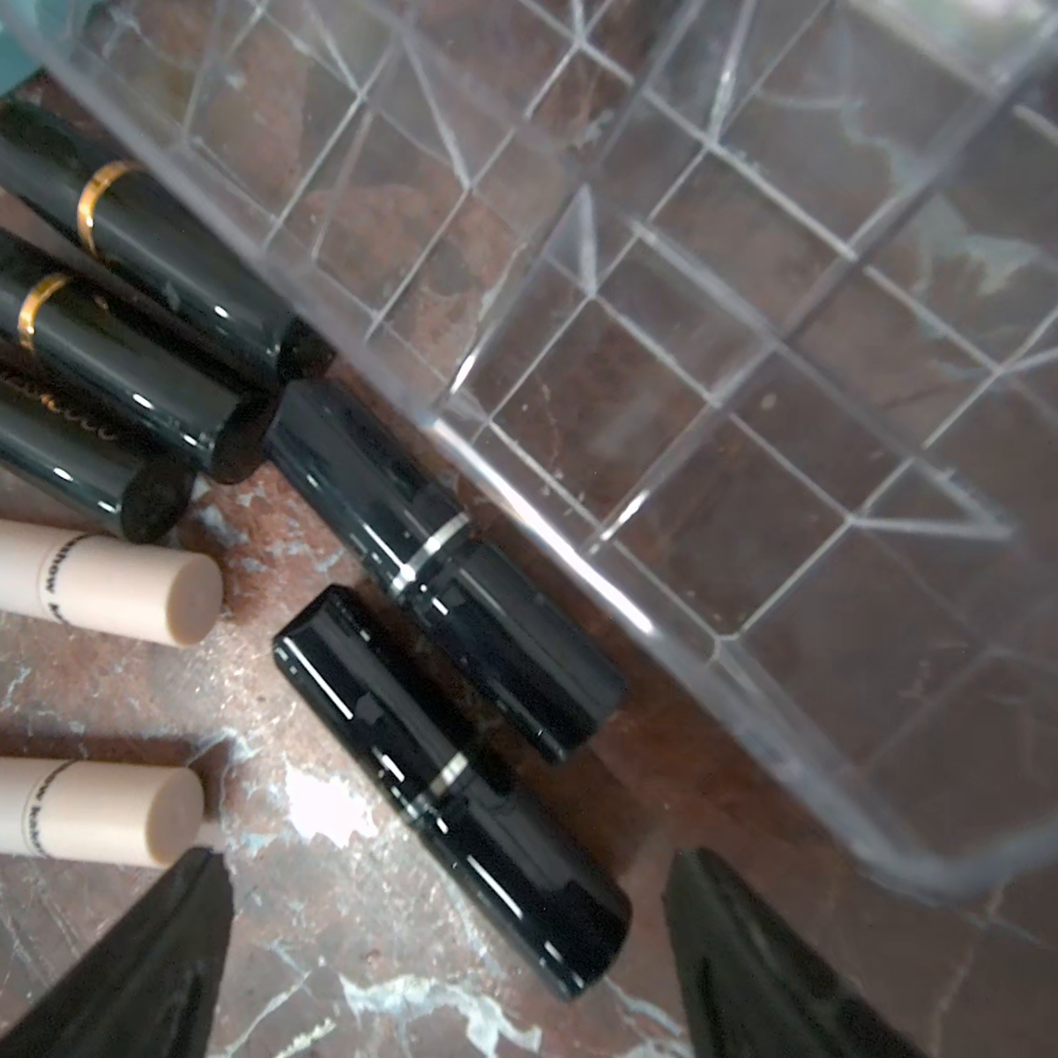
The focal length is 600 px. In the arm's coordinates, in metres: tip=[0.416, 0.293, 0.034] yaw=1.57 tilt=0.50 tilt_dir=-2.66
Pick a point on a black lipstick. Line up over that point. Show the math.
Black lipstick: pixel (532, 879)
Spot straight below the gripper: (458, 850)
Gap right in the image ≈ 0.013 m
Gap up in the image ≈ -0.003 m
Image right, in the arm's axes = (cos(yaw), sin(yaw)) = (cos(1.57), sin(1.57)) = (0.001, 1.000)
Image up, in the arm's axes = (-sin(yaw), cos(yaw)) = (-1.000, 0.001)
Move = gap right × image right + gap up × image up = 0.013 × (0.001, 1.000) + (-0.003) × (-1.000, 0.001) = (0.003, 0.013) m
Goal = tip + move = (0.416, 0.293) + (0.003, 0.013) = (0.419, 0.306) m
Distance to move = √(0.003² + 0.013²) = 0.013 m
Lined up to begin with (within 0.02 m)? 0.013 < 0.02, so yes
